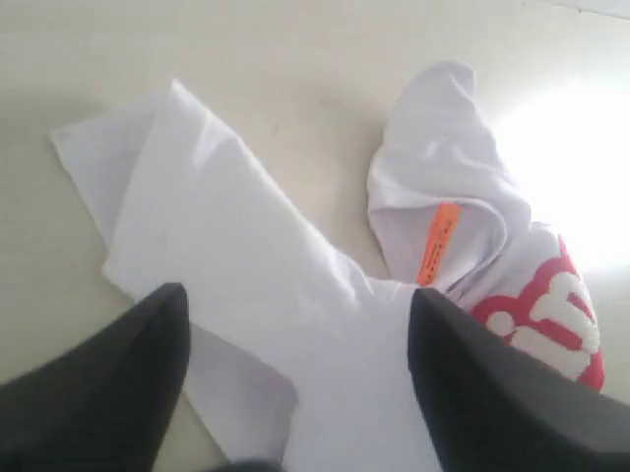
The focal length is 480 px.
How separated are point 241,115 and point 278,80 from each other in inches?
1.67

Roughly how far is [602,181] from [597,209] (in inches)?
2.36

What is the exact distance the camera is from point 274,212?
0.698 feet

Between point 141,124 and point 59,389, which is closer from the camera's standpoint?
point 59,389

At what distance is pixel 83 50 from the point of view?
23.2cm

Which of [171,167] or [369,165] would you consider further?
[369,165]

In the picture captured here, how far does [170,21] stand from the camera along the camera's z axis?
0.885ft

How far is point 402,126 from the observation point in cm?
33.8

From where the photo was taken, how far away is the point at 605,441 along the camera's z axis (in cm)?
6.4

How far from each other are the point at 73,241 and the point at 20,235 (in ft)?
0.064

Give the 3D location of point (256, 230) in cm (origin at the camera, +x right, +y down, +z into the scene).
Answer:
(-2.5, 0.7, 21.0)

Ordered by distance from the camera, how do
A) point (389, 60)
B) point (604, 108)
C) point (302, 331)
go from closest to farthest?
point (302, 331), point (389, 60), point (604, 108)

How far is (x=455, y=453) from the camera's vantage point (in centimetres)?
9.7

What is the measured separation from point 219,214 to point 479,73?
0.369m

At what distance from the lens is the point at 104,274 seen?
21.0 cm

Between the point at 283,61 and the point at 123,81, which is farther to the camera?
the point at 283,61

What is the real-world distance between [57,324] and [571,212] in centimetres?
50.5

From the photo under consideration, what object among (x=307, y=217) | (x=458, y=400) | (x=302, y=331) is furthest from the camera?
(x=307, y=217)

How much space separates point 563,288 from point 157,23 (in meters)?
0.294

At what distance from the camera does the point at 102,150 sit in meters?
0.222

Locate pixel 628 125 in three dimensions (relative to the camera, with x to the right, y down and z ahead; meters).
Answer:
(0.476, -0.134, 0.739)

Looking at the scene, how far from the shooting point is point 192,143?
21.3cm

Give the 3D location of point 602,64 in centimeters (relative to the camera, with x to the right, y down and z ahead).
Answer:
(44.1, -22.8, 74.5)
